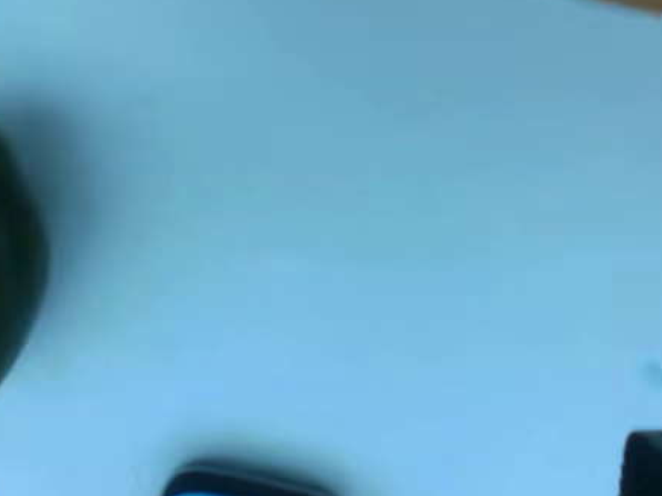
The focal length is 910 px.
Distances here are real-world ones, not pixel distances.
* **measured distance the spot at pixel column 25, row 102 to the spot at pixel column 75, row 346:** 6.3 cm
* **estimated 3D distance, the spot at pixel column 390, row 443 to the spot at pixel column 240, row 140:** 9.1 cm
* **depth to the spot at pixel column 75, row 346:** 23.3 cm
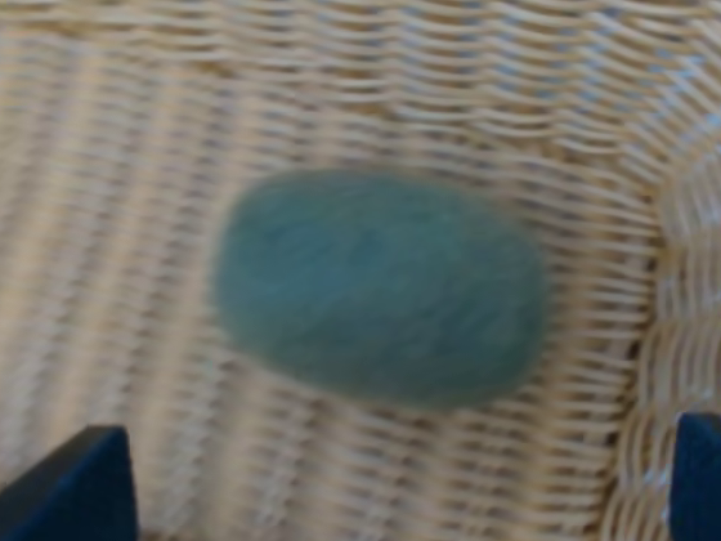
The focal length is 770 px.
* **measured distance the spot at pixel column 79, row 157 to the spot at pixel column 28, row 437:** 7.9 cm
* **estimated 3D distance, the spot at pixel column 343, row 101 to the spot at pixel column 102, row 271:** 8.2 cm
* **depth to the spot at pixel column 36, row 224:** 22.3 cm
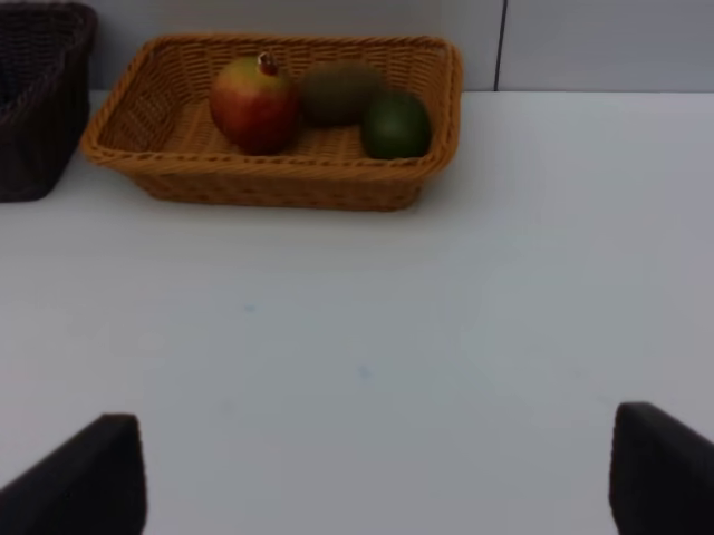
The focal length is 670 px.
* **measured distance the spot at pixel column 318, row 60 to the spot at pixel column 423, row 233:** 21.4 cm
* **estimated 3D distance, the spot at pixel column 40, row 195 to the spot at pixel column 235, row 341:** 25.6 cm
* **depth to the spot at pixel column 423, row 233:** 54.2 cm
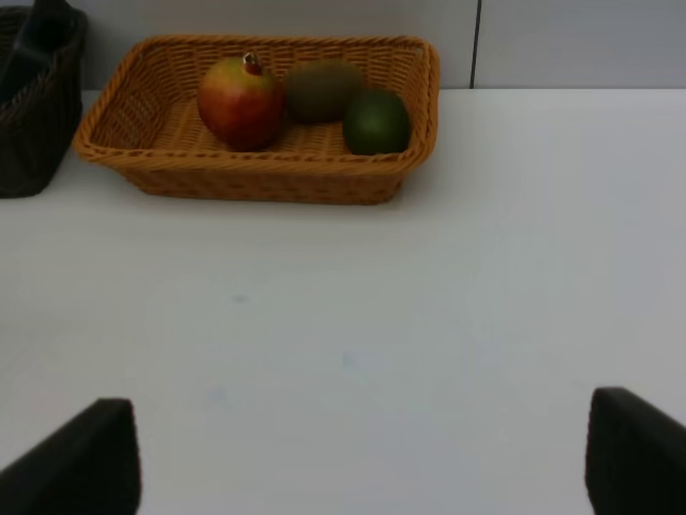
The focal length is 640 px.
* **measured distance the spot at pixel column 123, row 374 to the spot at pixel column 537, row 70:** 48.9 cm
* **estimated 3D distance, the spot at pixel column 139, row 289 to the spot at pixel column 422, row 243:** 22.8 cm
* **depth to the spot at pixel column 400, row 454:** 39.9 cm
